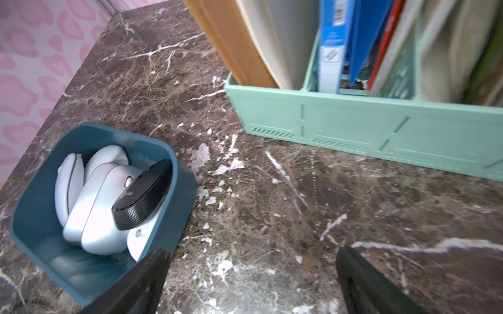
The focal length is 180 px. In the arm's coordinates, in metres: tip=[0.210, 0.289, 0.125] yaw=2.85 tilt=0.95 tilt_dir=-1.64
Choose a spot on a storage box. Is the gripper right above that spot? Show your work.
Storage box: pixel (84, 273)
Going straight down, the gripper lands at: (281, 254)
Offset right in the picture ≈ -0.229 m
Offset up in the picture ≈ -0.021 m
Picture right, in the arm's axes = (cos(yaw), sin(yaw)) = (cos(2.85), sin(2.85)) = (-0.958, 0.287)
Picture up, in the arm's axes = (-sin(yaw), cos(yaw)) = (-0.287, -0.958)
Move = offset right · picture right + offset up · picture up = -0.229 · (-0.958, 0.287) + (-0.021) · (-0.287, -0.958) = (0.225, -0.046) m
New position = tip + move = (0.210, 0.289) + (0.225, -0.046) = (0.435, 0.243) m
Distance to move = √(0.225² + (-0.046)²) = 0.230 m
Lined up (within 0.02 m)? 0.230 ≥ 0.02, so no
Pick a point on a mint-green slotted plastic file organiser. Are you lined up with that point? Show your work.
Mint-green slotted plastic file organiser: pixel (444, 136)
Going straight down, the gripper lands at: (281, 254)
Offset right in the picture ≈ 0.145 m
Offset up in the picture ≈ 0.082 m
Picture right, in the arm's axes = (cos(yaw), sin(yaw)) = (cos(2.85), sin(2.85)) = (-0.958, 0.287)
Picture up, in the arm's axes = (-sin(yaw), cos(yaw)) = (-0.287, -0.958)
Move = offset right · picture right + offset up · picture up = 0.145 · (-0.958, 0.287) + 0.082 · (-0.287, -0.958) = (-0.162, -0.037) m
New position = tip + move = (0.210, 0.289) + (-0.162, -0.037) = (0.048, 0.252) m
Distance to move = √((-0.162)² + (-0.037)²) = 0.166 m
Lined up (within 0.02 m)? 0.166 ≥ 0.02, so no
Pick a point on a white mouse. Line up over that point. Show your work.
White mouse: pixel (70, 170)
Going straight down, the gripper lands at: (281, 254)
Offset right in the picture ≈ -0.291 m
Offset up in the picture ≈ 0.100 m
Picture right, in the arm's axes = (cos(yaw), sin(yaw)) = (cos(2.85), sin(2.85)) = (-0.958, 0.287)
Picture up, in the arm's axes = (-sin(yaw), cos(yaw)) = (-0.287, -0.958)
Move = offset right · picture right + offset up · picture up = -0.291 · (-0.958, 0.287) + 0.100 · (-0.287, -0.958) = (0.250, -0.179) m
New position = tip + move = (0.210, 0.289) + (0.250, -0.179) = (0.460, 0.110) m
Distance to move = √(0.250² + (-0.179)²) = 0.307 m
Lined up to begin with (within 0.02 m)? 0.307 ≥ 0.02, so no
